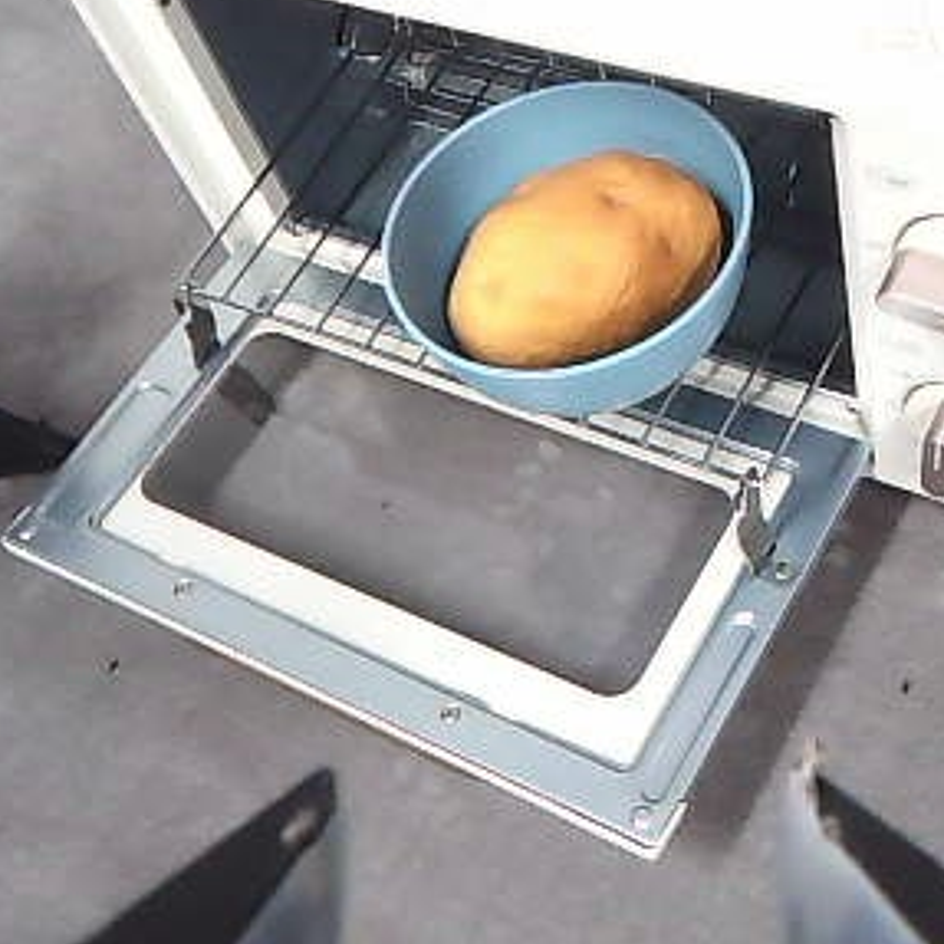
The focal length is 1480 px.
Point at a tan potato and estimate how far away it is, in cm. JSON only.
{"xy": [583, 258], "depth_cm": 45.4}
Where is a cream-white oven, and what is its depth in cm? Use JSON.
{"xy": [804, 1], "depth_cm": 39.0}
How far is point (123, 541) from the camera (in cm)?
56.3
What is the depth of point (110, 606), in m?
0.597
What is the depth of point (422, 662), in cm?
50.8
